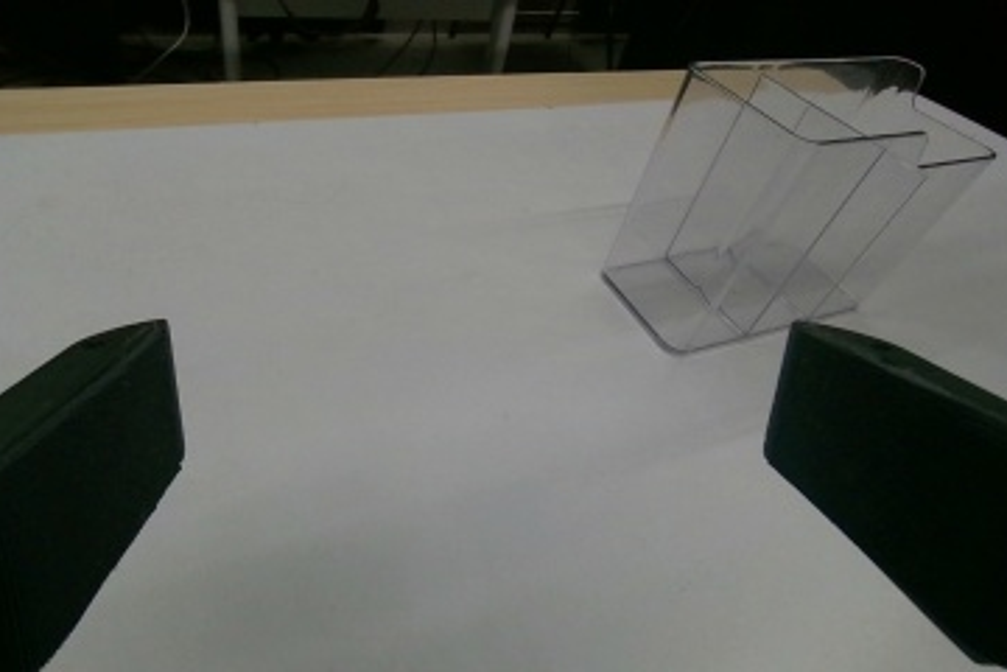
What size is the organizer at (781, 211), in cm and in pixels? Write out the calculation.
Real size ≈ 16.1 cm
Edges: (644, 326), (896, 56)
Size in the image = √((896 - 644)² + (326 - 56)²) = 369 px
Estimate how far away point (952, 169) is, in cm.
23.1
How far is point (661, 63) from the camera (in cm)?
133.3
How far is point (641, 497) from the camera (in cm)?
21.3
